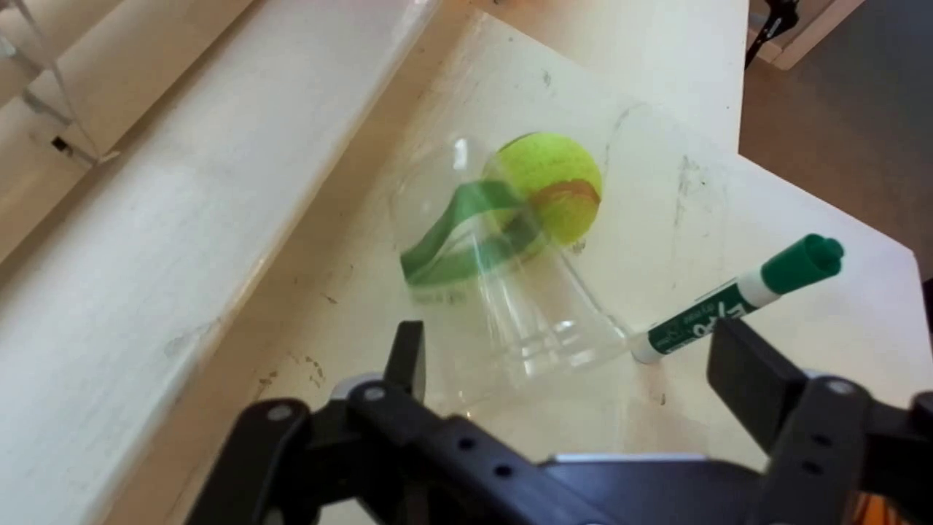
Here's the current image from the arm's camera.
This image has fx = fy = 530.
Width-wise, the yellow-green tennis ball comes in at 0.056 metres.
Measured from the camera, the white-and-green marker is 0.205 metres away.
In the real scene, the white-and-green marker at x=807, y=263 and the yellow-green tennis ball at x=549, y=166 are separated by 0.115 metres, point to point.
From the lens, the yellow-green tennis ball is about 0.256 metres away.
